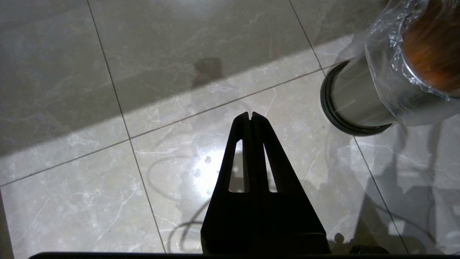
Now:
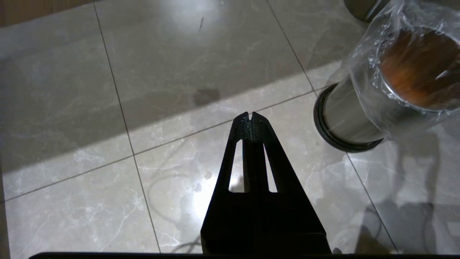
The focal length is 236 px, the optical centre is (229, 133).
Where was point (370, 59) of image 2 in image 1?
[391, 37]
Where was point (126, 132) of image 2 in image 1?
[121, 115]
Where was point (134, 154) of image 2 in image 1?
[130, 137]
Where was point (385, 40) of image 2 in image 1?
[410, 13]
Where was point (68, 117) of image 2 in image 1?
[58, 98]
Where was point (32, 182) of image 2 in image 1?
[26, 167]
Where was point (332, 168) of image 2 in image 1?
[337, 153]
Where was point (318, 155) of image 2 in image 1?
[323, 138]
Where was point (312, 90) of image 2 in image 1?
[319, 68]
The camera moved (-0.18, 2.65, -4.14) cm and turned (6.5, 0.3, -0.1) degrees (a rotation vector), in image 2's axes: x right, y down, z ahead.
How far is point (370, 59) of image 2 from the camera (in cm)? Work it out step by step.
In image 1: (391, 37)
Lens distortion: small
Without the rotation = (391, 37) rotated by (-6.5, -0.3, 0.1) degrees = (383, 67)
Shift in x = 383 − 370 = 13 px
Pixels from centre = 383 − 229 = 154 px
Depth = (focal length × move right − pixels from centre × move ahead) / shift = (236 × (-0.18) − 154 × (-4.14)) / 13 = (-42.48 − (-637.56)) / 13 = 595.08 / 13 = 45.8 cm
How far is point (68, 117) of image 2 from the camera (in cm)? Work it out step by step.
In image 1: (58, 98)
Lens distortion: small
Without the rotation = (58, 98) rotated by (-6.5, -0.3, 0.1) degrees = (58, 125)
Shift in x = 58 − 68 = -10 px
Pixels from centre = 58 − 229 = -171 px
Depth = (focal length × move right − pixels from centre × move ahead) / shift = (236 × (-0.18) − (-171) × (-4.14)) / (-10) = (-42.48 − 707.94) / (-10) = -750.42 / (-10) = 75.0 cm
